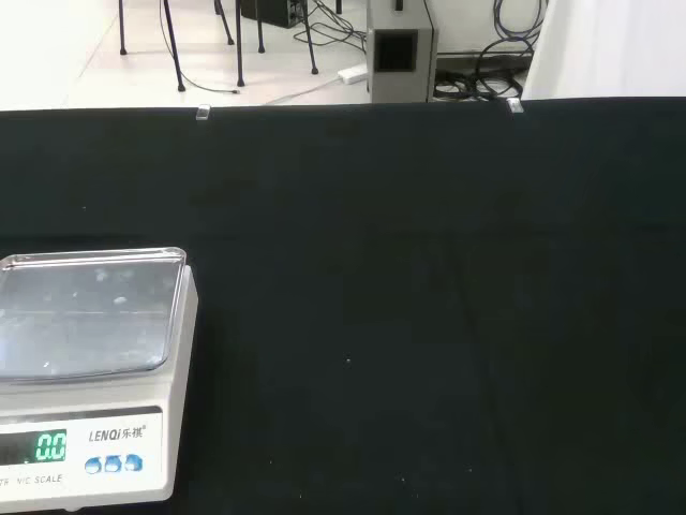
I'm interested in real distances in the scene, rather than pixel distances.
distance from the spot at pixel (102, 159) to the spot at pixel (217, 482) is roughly 21.9 inches
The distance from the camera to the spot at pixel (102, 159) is 36.7 inches.
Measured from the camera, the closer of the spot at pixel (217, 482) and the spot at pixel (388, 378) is the spot at pixel (217, 482).
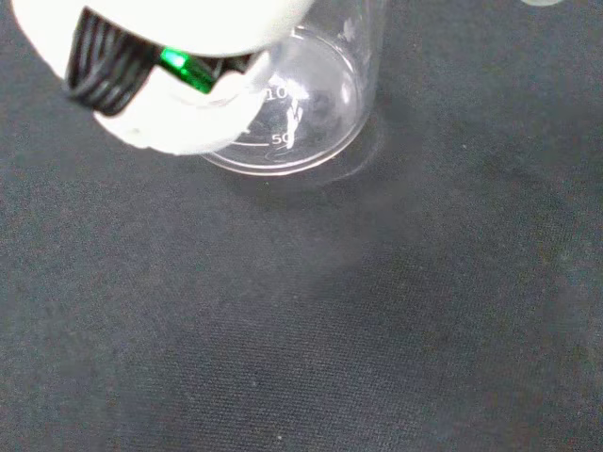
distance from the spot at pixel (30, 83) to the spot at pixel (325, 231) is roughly 4.4 inches
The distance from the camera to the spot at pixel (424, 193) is 7.0 inches.
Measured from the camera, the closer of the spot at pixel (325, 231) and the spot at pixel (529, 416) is the spot at pixel (529, 416).
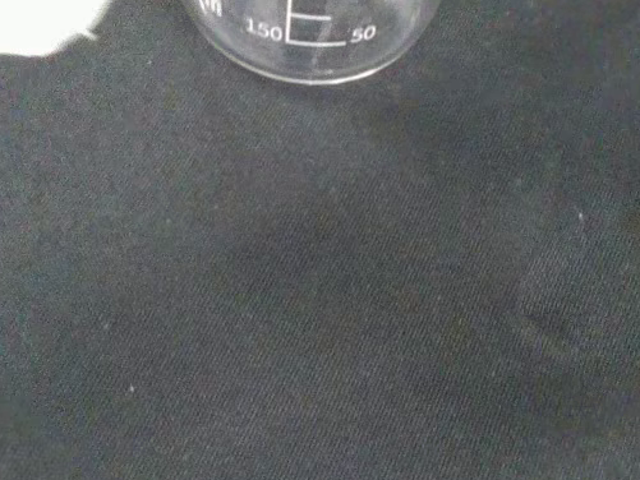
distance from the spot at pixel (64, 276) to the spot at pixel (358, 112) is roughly 3.0 inches
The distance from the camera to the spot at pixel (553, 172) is 7.2 inches.
